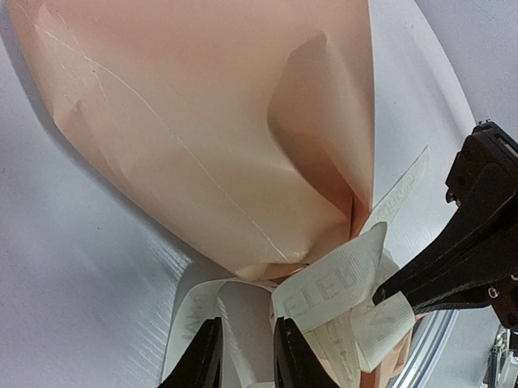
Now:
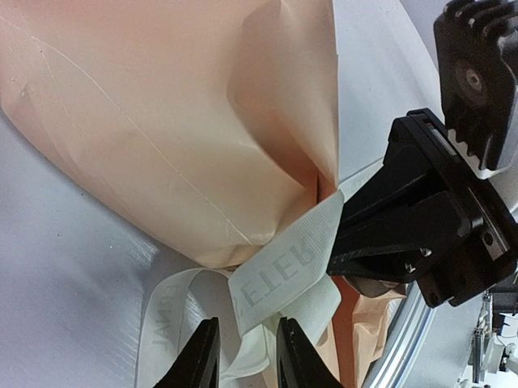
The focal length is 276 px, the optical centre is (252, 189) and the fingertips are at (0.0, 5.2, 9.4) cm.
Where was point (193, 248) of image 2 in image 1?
[232, 261]
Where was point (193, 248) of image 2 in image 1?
[232, 261]
